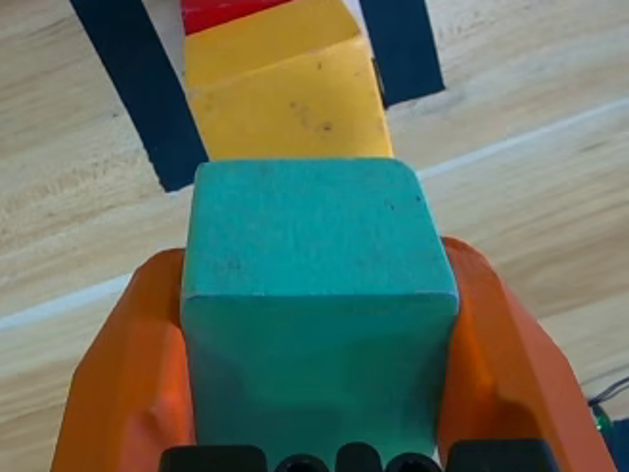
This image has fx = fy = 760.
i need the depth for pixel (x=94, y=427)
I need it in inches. 3.7 inches
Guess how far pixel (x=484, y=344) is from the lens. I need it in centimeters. 10.8 centimeters
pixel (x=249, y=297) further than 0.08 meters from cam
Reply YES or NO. YES
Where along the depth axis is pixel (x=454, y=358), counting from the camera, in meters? 0.116 meters
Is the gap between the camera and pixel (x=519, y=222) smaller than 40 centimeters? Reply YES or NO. YES
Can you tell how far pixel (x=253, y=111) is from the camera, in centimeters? 16.3 centimeters
